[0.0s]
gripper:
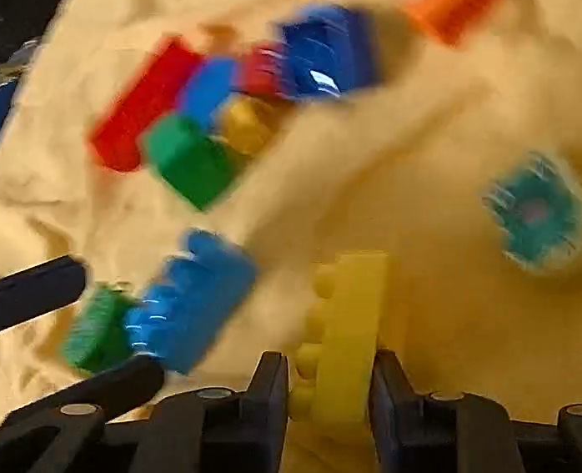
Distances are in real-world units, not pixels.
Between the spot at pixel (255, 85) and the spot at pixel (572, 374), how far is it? 0.163 m
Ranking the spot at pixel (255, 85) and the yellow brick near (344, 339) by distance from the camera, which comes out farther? the spot at pixel (255, 85)
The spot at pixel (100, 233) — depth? 0.299 m
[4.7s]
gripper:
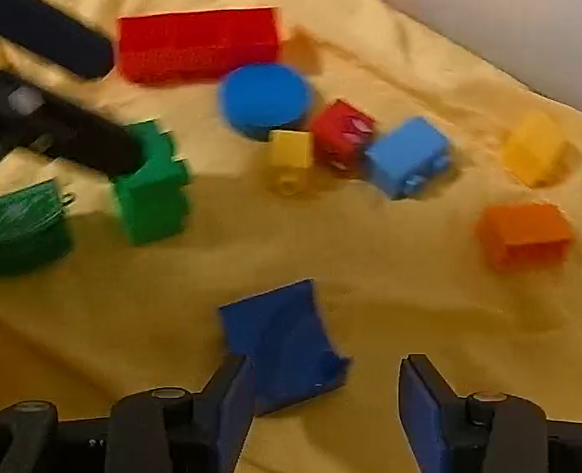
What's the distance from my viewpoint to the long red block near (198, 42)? 0.255 m
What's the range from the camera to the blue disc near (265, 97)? 0.253 m
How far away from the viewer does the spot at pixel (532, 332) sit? 0.205 m
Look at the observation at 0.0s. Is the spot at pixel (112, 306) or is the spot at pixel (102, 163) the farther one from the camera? the spot at pixel (102, 163)
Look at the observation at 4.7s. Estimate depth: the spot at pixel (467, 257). 0.222 m
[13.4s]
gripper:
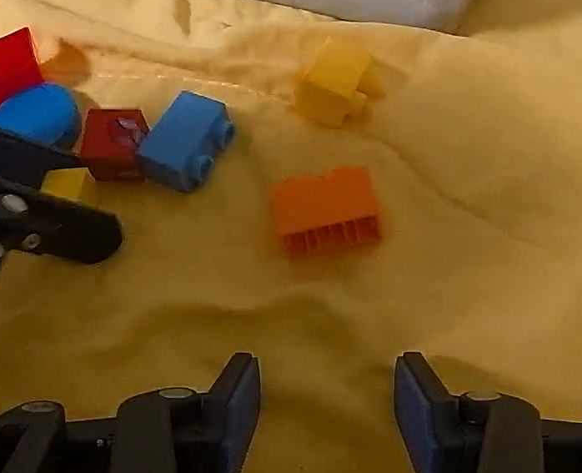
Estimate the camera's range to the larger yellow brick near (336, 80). 0.216 m
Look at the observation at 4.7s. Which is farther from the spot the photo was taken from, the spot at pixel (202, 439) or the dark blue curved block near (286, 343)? the dark blue curved block near (286, 343)
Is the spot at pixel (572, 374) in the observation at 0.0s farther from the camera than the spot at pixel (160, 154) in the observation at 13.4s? no
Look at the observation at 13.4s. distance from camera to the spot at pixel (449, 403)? 0.103 m
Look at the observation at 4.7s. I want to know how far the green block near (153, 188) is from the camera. 0.193 m
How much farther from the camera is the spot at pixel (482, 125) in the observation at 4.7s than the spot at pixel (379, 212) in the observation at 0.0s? 0.063 m
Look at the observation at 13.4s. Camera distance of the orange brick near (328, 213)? 0.183 m
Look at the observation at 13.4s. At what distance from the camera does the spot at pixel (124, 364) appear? 0.168 m
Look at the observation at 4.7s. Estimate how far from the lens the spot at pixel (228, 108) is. 0.248 m
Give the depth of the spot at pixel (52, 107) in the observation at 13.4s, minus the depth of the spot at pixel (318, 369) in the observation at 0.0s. 0.090 m
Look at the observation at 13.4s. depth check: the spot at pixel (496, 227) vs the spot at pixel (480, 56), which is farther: the spot at pixel (480, 56)
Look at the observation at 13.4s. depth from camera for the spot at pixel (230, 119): 0.222 m
